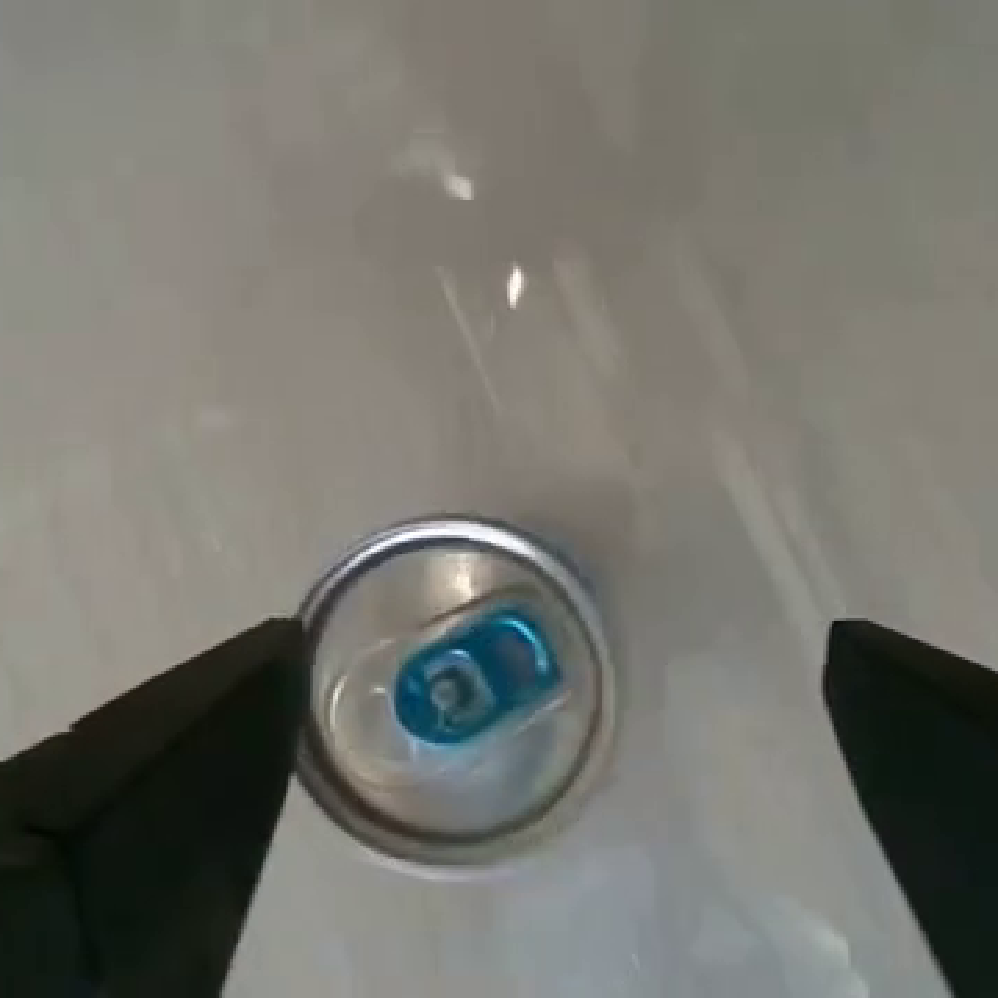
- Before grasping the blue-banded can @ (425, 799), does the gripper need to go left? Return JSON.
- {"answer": true}
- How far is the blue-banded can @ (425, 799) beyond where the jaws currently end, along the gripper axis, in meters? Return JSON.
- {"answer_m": 0.123}
